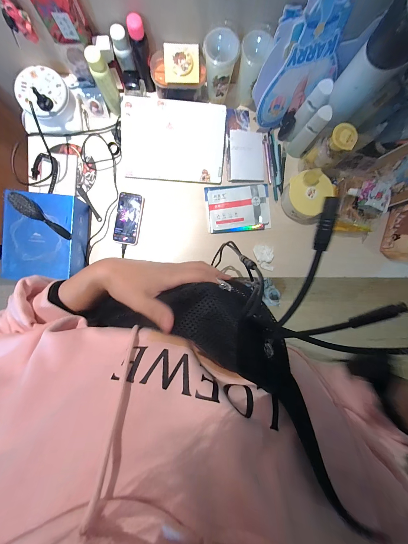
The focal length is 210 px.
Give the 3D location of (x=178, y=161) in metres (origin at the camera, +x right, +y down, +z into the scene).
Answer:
(-0.080, -0.336, 0.645)

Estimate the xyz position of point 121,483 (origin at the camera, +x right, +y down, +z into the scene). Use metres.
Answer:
(-0.052, 0.133, 0.133)

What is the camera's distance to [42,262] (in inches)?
22.09

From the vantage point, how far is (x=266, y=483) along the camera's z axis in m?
0.14

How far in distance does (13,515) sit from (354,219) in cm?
78.3

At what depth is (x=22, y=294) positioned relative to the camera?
25.9 cm

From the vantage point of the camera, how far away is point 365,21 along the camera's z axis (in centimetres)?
49.0

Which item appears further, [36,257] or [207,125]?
[207,125]

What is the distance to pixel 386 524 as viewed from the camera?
0.15m

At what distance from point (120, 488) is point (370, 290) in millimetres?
1983

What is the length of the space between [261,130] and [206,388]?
75.6cm

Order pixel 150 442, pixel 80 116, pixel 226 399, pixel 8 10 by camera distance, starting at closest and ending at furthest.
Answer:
pixel 150 442 → pixel 226 399 → pixel 8 10 → pixel 80 116

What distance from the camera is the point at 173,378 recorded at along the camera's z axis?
183mm

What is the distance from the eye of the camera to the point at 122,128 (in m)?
0.62

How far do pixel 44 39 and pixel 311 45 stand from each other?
2.223 feet

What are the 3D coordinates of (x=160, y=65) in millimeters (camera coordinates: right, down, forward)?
(-121, -566, 583)

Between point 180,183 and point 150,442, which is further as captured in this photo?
point 180,183

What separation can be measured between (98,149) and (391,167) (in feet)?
2.92

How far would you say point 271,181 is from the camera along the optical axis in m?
0.67

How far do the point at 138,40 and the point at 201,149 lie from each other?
0.27m

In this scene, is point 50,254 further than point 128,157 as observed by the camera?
No

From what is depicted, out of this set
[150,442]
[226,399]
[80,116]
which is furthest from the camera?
[80,116]

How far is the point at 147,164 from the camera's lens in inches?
25.39
